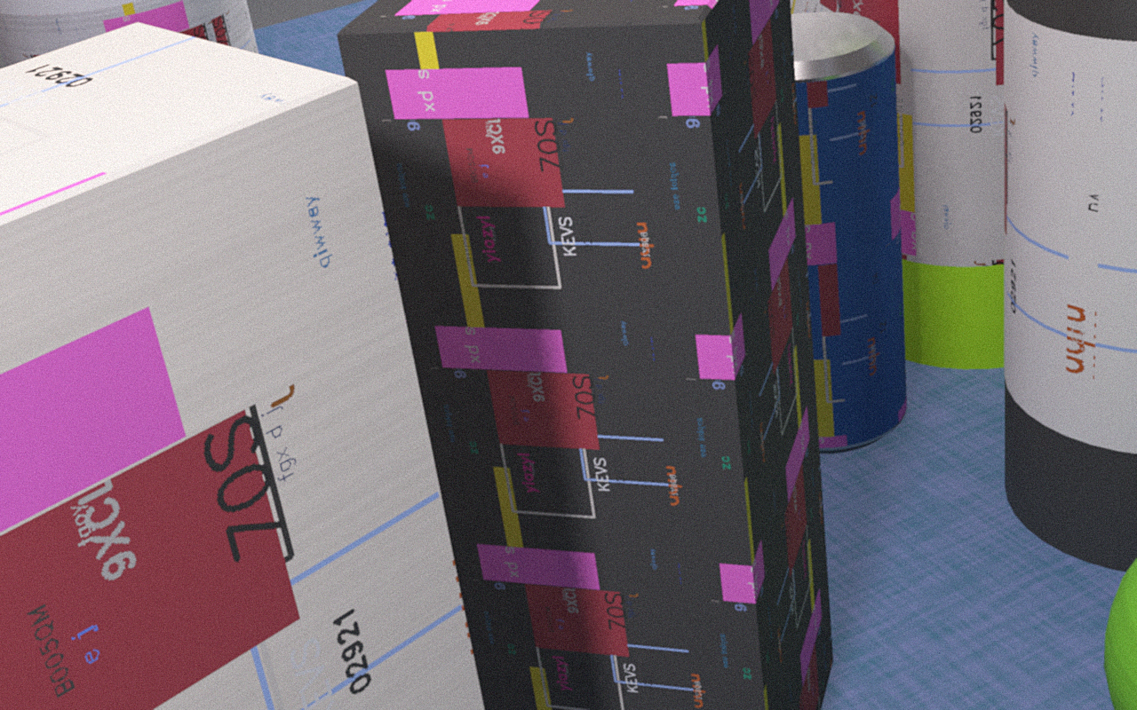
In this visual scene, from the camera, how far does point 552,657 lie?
36.1cm

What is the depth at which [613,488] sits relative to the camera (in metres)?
0.332

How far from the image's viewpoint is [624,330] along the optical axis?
31.2 cm

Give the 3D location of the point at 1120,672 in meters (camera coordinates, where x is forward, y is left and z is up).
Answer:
(0.356, -0.122, -0.070)

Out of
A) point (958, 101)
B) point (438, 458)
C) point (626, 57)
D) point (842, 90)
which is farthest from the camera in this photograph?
point (958, 101)

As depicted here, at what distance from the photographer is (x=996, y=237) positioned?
533 mm

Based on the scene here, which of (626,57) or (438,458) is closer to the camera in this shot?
(626,57)

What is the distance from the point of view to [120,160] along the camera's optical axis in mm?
208

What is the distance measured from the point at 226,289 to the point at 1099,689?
0.282 meters

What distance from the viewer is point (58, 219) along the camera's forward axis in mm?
200

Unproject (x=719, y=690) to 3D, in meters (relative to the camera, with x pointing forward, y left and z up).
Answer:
(0.351, -0.033, -0.073)

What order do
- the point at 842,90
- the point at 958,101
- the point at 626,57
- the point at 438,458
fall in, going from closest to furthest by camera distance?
1. the point at 626,57
2. the point at 438,458
3. the point at 842,90
4. the point at 958,101

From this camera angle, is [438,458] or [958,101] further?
[958,101]

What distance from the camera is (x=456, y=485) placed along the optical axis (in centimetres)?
34.4

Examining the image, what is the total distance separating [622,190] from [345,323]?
7.8 cm

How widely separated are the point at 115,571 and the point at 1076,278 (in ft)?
0.927

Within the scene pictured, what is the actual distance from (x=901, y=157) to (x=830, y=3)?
0.251m

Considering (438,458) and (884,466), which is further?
(884,466)

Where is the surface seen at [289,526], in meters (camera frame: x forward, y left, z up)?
(0.239, 0.042, -0.026)

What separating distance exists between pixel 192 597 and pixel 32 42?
0.364m

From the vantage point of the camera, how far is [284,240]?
0.736 feet

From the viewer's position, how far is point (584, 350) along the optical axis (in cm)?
31.7

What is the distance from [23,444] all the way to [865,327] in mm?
336
